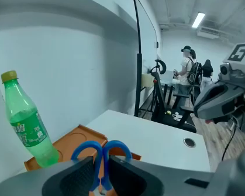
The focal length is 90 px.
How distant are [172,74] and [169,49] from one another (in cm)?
309.5

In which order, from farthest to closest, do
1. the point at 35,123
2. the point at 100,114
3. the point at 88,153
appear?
the point at 100,114 → the point at 88,153 → the point at 35,123

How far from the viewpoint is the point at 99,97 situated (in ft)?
2.619

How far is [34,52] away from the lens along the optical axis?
0.278 meters

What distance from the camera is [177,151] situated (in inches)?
12.08

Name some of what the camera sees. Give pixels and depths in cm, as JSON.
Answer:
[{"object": "green bottle", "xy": [27, 120], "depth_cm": 9.0}, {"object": "scissors", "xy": [102, 154], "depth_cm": 9.0}]

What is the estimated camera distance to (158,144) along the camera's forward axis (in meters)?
0.342

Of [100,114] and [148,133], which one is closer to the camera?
[148,133]

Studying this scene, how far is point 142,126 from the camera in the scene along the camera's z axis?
0.454 m

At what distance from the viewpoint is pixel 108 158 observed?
0.090 meters

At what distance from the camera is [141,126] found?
1.506 feet

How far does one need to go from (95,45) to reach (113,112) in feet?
1.817

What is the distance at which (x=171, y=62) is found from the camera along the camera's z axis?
4348 mm

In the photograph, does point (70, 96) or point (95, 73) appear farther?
point (95, 73)

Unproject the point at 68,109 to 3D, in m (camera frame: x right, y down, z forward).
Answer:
(-0.352, 0.066, 0.506)

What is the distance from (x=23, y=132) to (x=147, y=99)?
9.836 feet

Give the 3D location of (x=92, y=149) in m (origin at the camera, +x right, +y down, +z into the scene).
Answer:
(-0.082, 0.150, 0.218)

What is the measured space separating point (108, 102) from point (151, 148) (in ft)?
2.313
